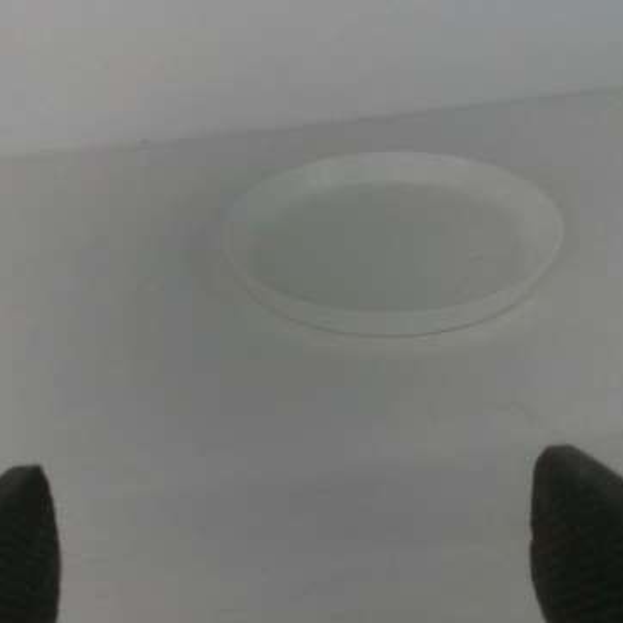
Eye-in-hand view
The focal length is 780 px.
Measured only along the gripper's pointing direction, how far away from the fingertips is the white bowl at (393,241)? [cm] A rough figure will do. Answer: 34
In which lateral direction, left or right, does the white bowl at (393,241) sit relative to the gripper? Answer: right
